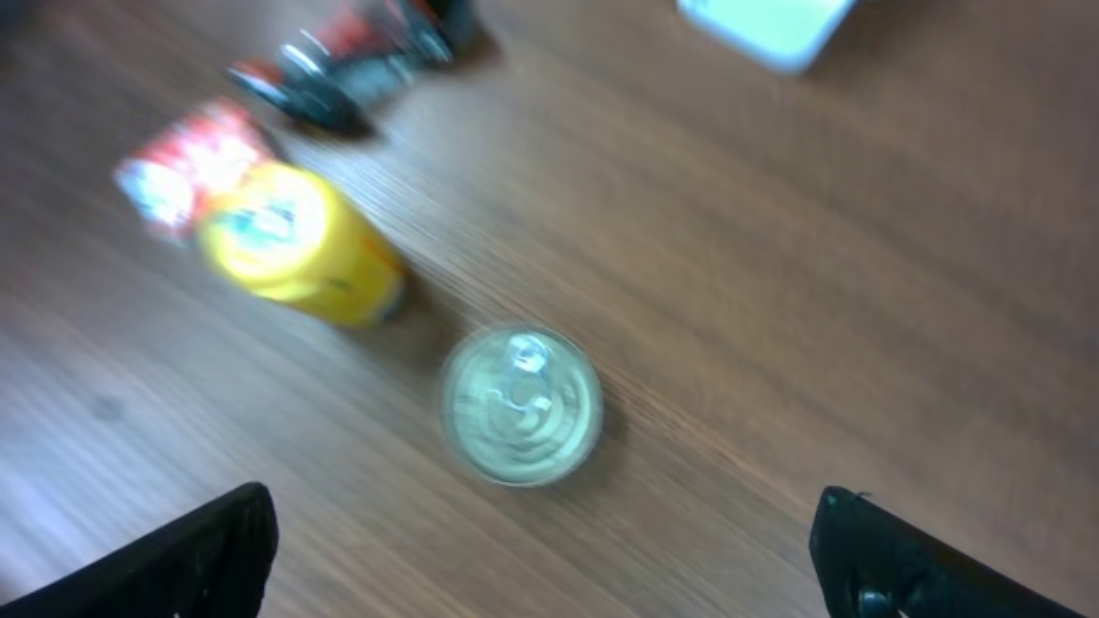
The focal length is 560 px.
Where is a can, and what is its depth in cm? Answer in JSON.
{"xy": [521, 380], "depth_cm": 26.7}
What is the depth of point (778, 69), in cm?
32.7
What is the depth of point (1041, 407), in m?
0.28
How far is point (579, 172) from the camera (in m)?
0.32
